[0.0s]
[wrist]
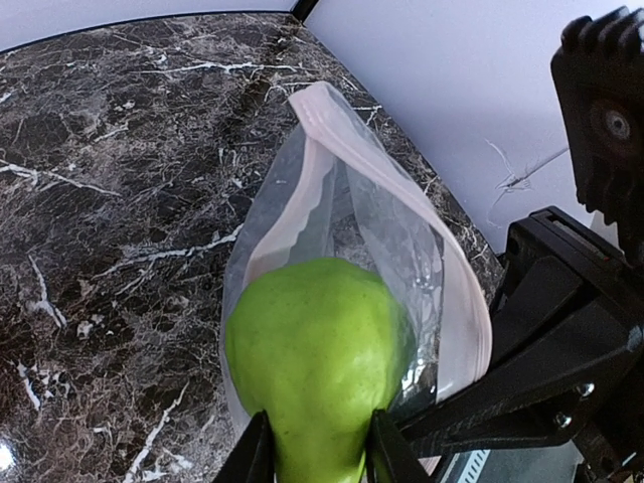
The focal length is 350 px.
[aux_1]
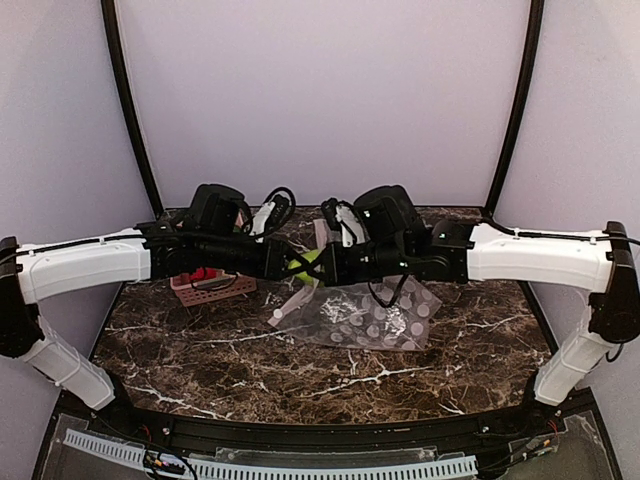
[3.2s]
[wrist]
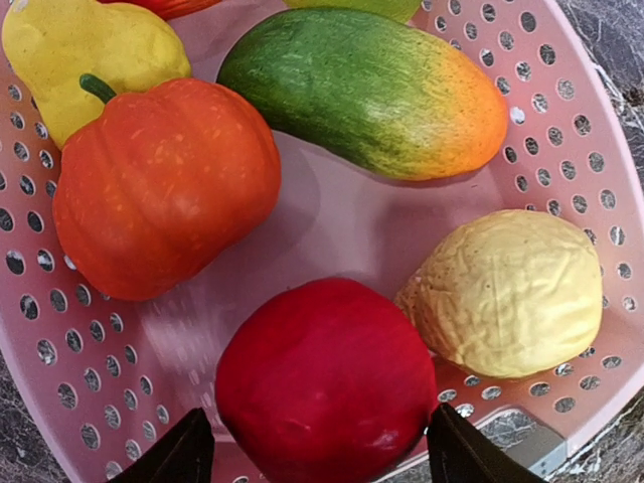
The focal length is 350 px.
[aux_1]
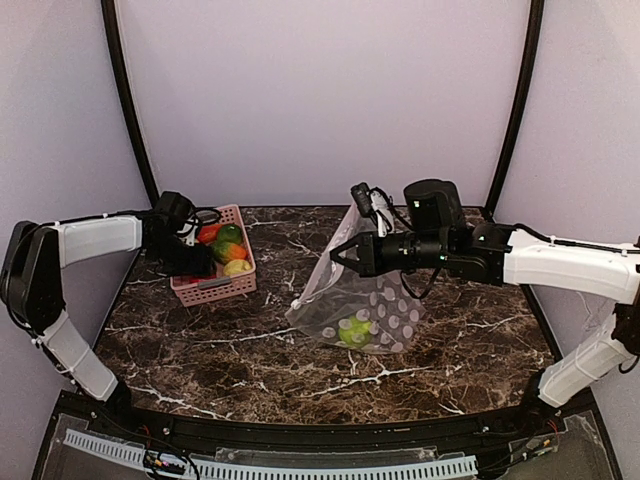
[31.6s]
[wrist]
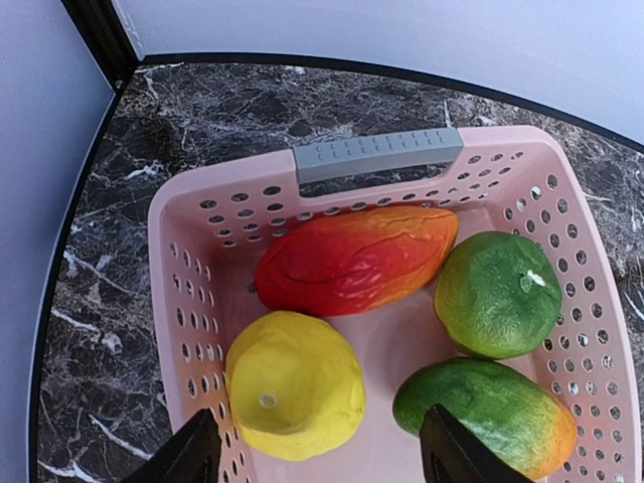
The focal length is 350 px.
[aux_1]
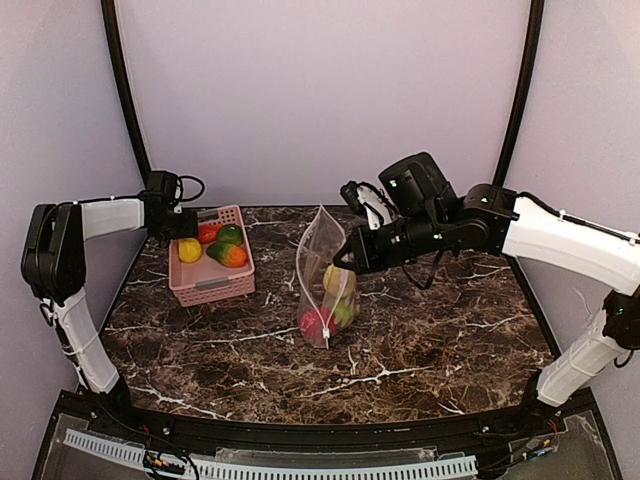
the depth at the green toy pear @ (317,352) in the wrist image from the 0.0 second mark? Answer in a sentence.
From the lens, the green toy pear @ (317,352) in the wrist image from the 0.0 second mark is about 8.9 cm away.

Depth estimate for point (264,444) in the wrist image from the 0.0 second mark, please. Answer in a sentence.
The image puts point (264,444) in the wrist image from the 0.0 second mark at a depth of 7.6 cm.

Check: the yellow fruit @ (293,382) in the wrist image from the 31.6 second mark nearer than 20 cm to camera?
Yes

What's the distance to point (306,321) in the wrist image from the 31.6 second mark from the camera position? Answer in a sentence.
From the lens, point (306,321) in the wrist image from the 31.6 second mark is about 15.6 cm away.

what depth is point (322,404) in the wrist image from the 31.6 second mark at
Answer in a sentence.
The camera sees point (322,404) in the wrist image from the 31.6 second mark at a depth of 13.0 cm.

